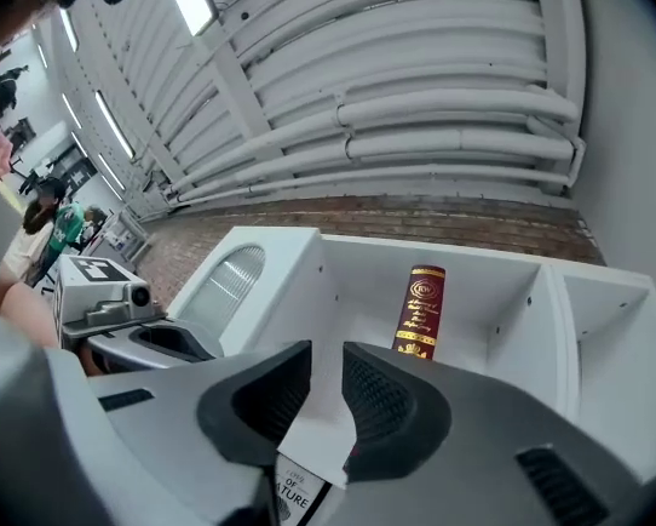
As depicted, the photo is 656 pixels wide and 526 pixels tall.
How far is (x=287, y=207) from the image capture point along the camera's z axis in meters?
1.189

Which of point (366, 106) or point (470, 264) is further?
point (366, 106)

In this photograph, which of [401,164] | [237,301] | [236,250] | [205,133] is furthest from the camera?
[205,133]

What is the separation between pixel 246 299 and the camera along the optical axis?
11.47 inches

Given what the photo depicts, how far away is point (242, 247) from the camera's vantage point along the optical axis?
41.8 cm

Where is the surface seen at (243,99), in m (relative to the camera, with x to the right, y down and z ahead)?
(-0.592, -1.145, 0.942)

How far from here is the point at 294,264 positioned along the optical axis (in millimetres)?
311

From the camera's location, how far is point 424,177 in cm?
81.1

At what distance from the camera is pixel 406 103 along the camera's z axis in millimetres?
509

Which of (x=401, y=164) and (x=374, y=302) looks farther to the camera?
(x=401, y=164)

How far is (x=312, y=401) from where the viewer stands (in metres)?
0.374

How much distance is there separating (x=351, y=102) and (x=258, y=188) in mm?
855

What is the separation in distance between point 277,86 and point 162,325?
149.7cm

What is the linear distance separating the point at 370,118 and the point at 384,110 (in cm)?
6.7

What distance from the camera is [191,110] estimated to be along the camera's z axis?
1.219 meters

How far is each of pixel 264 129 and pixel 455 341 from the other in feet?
5.391

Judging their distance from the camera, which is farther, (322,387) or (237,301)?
(322,387)

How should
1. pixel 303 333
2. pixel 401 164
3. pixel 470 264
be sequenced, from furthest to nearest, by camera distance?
pixel 401 164 → pixel 303 333 → pixel 470 264

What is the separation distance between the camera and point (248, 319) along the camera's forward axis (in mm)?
263

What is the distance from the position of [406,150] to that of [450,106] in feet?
0.833

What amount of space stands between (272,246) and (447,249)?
31.9 centimetres

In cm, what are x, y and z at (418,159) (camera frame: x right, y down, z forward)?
(41.7, -47.2, 71.8)

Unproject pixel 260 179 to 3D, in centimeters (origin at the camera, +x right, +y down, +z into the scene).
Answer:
(-48.8, -60.0, 120.3)
